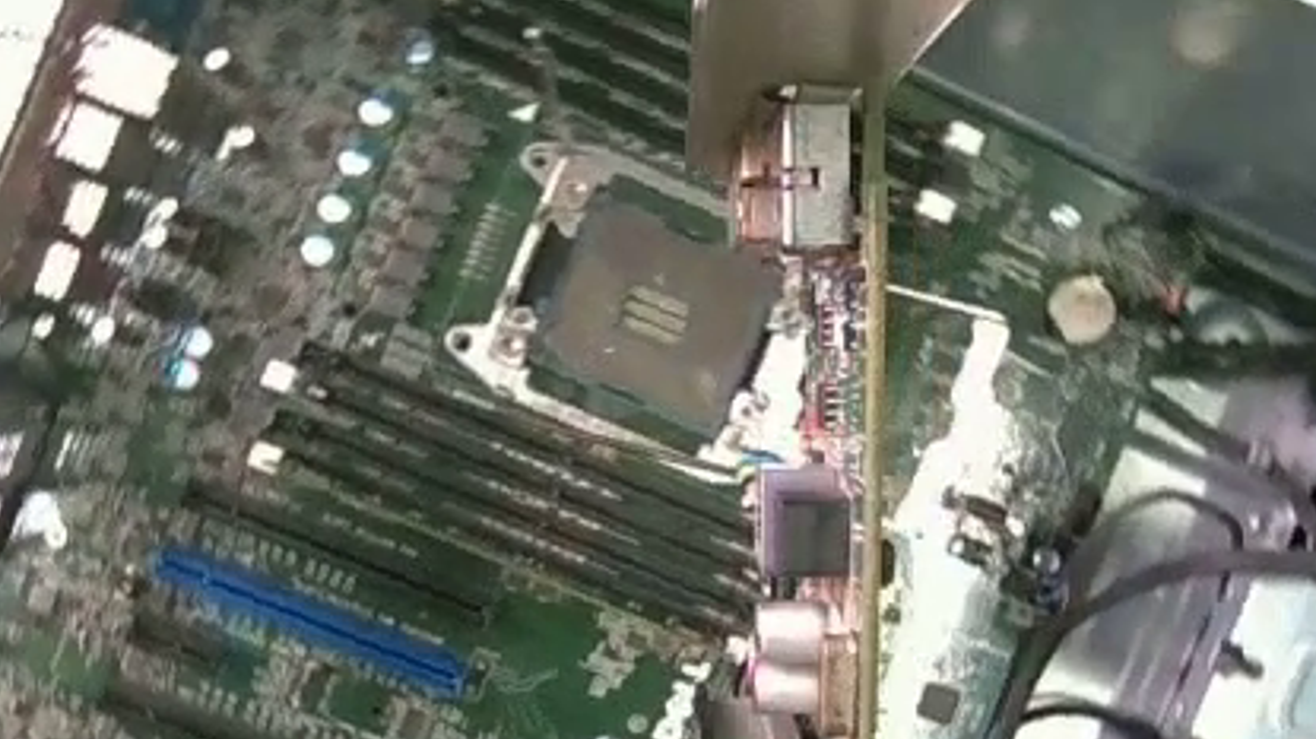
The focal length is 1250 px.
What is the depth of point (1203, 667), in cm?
29.9
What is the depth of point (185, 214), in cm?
34.1
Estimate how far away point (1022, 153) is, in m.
0.362
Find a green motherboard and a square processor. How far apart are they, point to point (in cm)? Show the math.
Green motherboard: pixel (432, 388), depth ≈ 34.9 cm
Square processor: pixel (658, 315), depth ≈ 35.4 cm
Offset across the image ≈ 6.6 cm
Depth offset = 35.4 - 34.9 = 0.5 cm
Distance = sqrt(offset across the image^2 + depth offset^2) = sqrt(6.6^2 + 0.5^2) = 6.6 cm
